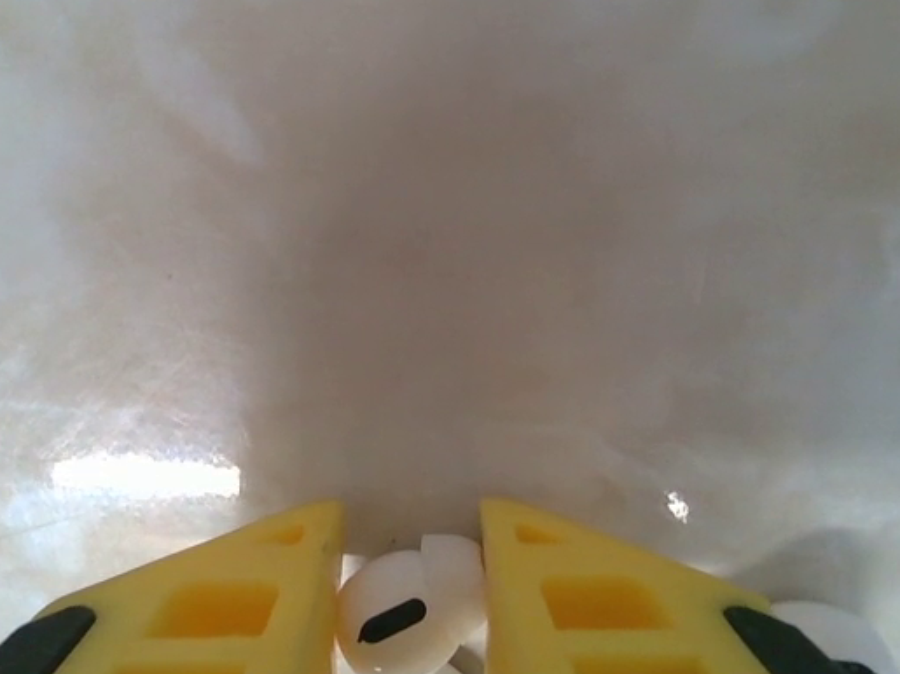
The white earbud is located 1.0 cm from the end effector's fingertips.
